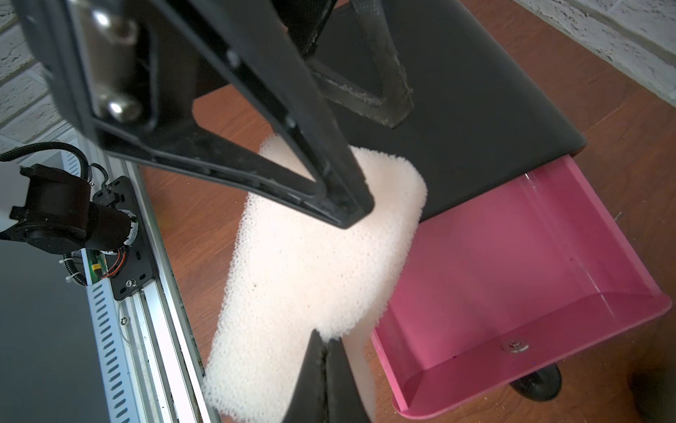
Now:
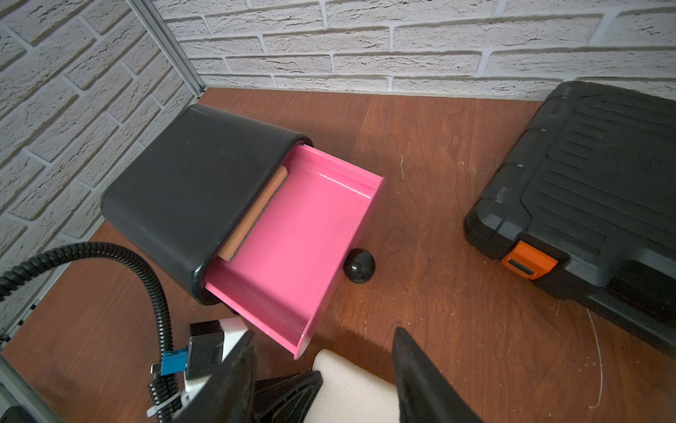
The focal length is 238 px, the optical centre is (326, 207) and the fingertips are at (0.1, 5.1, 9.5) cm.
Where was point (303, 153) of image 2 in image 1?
[556, 168]
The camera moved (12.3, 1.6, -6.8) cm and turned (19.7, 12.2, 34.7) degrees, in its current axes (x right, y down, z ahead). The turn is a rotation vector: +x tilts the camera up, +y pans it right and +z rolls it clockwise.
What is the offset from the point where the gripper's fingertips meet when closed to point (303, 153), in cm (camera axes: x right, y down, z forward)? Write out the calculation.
In image 1: (556, 168)
Lens distortion: small
With the camera's turn undone = (556, 168) rotated by (-19.7, -12.2, -34.7) degrees = (438, 159)
Disparity in x = 438 - 303 = 135 px
Pixels from centre = 438 - 326 = 112 px
Depth = (focal length * move right - pixels from centre * move ahead) / disparity = (238 * 12.3 - 112 * (-6.8)) / 135 = (2927.4 - (-761.6)) / 135 = 3689 / 135 = 27.3 cm
Right of the camera ~ -2.6 cm
Down from the camera ~ -5.8 cm
Offset = (right, down, depth) - fingertips = (-2.6, -5.8, 27.3) - (0.1, 5.1, 9.5) = (-2.7, -10.9, 17.8) cm
Between the fingers? no
